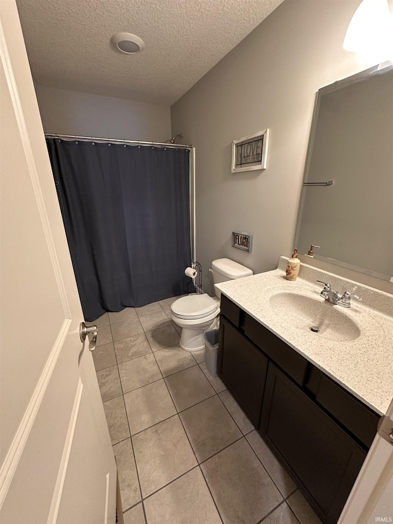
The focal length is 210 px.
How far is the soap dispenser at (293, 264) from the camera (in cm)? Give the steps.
Edges: (296, 248), (290, 280)
Actual size ≈ 20.5 cm
Apparent size = sqrt((296 - 290)^2 + (280 - 248)^2) = 33 px
Depth = focal length * actual size / apparent size = 210 * 20.5 / 33 = 130.5 cm
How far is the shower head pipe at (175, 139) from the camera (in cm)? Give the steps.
Edges: (167, 143), (182, 134)
Actual size ≈ 20.4 cm
Apparent size = sqrt((182 - 167)^2 + (143 - 134)^2) = 17 px
Depth = focal length * actual size / apparent size = 210 * 20.4 / 17 = 252.0 cm
